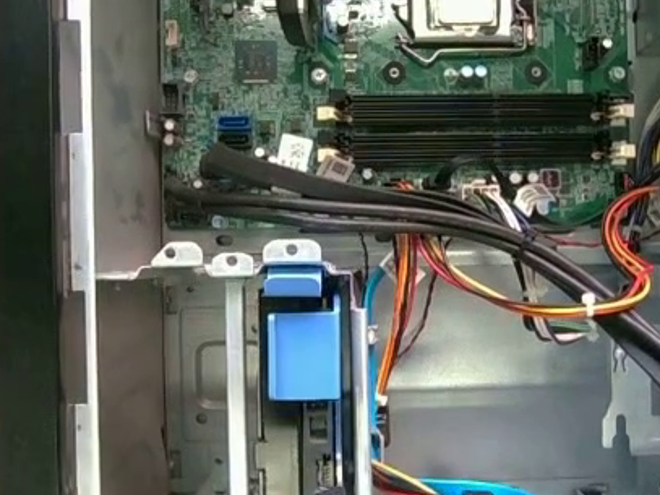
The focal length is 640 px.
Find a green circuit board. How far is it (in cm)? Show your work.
Pixel: (229, 62)
Edges: (163, 24), (623, 9)
Size in pixels = √((623 − 163)² + (24 − 9)²) = 460 px
True size ≈ 24.3 cm
Distance from the camera = focal length × true size ÷ size in pixels = 640 × 24.3 ÷ 460 = 33.8 cm
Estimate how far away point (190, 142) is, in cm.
33.1
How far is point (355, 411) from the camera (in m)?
0.20
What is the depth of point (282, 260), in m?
0.19
